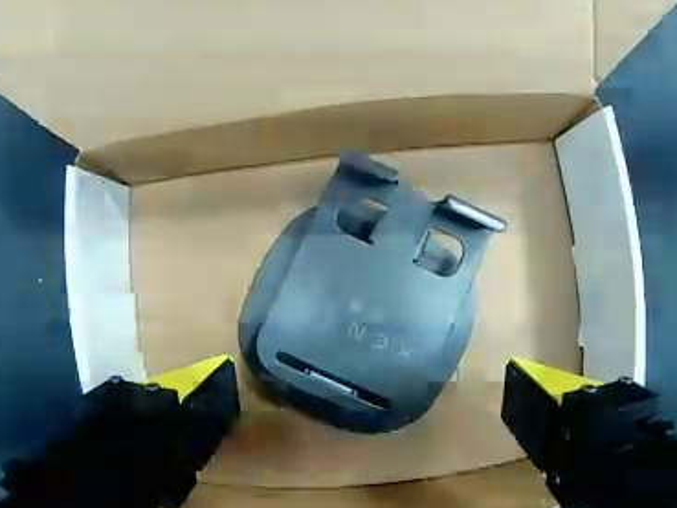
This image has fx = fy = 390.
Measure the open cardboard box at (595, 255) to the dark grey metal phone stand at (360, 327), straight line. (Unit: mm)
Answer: Close to 89mm.
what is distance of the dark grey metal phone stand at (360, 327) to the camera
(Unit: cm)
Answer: Depth: 12.0cm.
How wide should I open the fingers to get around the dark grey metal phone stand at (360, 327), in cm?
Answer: Close to 7.7cm.
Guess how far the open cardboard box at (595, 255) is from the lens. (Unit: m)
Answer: Looks like 0.126m.
